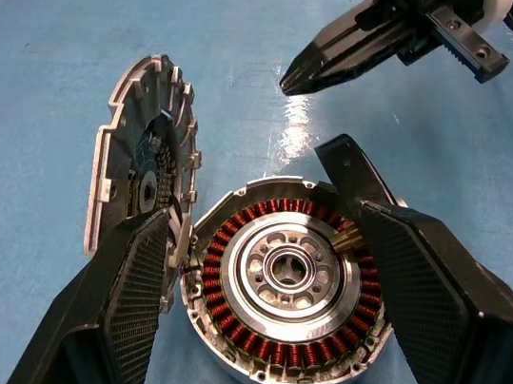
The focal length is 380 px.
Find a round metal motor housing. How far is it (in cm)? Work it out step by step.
Position in the image: (286, 311)
Edge pixels: (199, 335), (356, 252)
Span in the image = sqrt((356 - 199)^2 + (335 - 252)^2) = 178 px
Physical span: about 7.1 cm
Distance from the camera = focal length * physical span / span in the image = 380 * 7.1 / 178 = 15.2 cm
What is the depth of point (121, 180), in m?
0.099
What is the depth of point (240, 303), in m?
0.149
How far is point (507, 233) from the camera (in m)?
0.190
